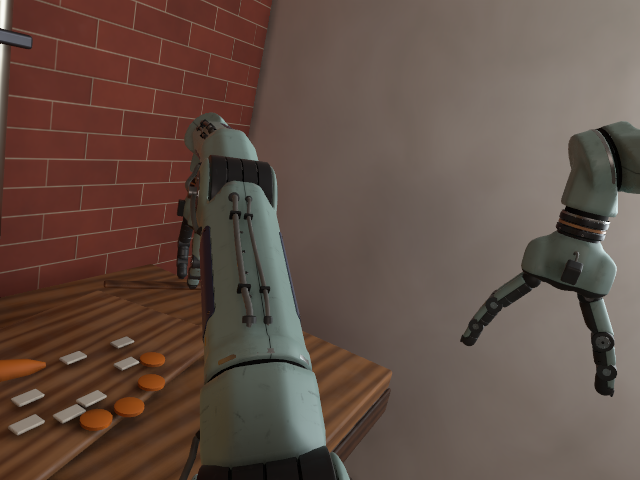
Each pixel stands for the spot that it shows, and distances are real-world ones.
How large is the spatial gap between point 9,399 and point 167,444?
0.277 metres

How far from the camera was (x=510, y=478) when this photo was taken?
1827 millimetres

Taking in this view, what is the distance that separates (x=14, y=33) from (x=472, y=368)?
1.705 m

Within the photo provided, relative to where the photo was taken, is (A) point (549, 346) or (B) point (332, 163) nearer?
(A) point (549, 346)

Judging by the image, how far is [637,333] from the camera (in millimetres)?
1581

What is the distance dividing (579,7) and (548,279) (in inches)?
50.20

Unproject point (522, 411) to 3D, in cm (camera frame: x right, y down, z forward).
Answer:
(72.3, 61.3, 177.7)

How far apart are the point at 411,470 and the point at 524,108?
4.745 feet

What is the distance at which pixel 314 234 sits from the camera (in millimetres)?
2076

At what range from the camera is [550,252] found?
65.6 centimetres

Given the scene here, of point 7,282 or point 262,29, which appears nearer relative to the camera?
point 7,282

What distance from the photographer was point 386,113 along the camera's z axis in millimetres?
1867

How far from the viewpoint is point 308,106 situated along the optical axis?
201.3 cm

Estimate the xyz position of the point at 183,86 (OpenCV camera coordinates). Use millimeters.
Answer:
(-479, -538, 1745)

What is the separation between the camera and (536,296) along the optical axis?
1.706 metres

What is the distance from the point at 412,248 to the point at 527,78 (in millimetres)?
700

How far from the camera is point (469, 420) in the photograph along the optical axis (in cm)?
187.1

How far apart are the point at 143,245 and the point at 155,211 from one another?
0.131 m

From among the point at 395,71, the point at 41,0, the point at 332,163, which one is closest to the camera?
the point at 41,0

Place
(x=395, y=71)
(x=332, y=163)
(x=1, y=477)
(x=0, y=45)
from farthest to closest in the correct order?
(x=332, y=163) → (x=395, y=71) → (x=0, y=45) → (x=1, y=477)

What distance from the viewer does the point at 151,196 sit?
177.1cm

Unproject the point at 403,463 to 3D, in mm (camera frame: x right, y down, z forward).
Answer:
(339, 908, 2021)

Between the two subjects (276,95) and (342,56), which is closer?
(342,56)
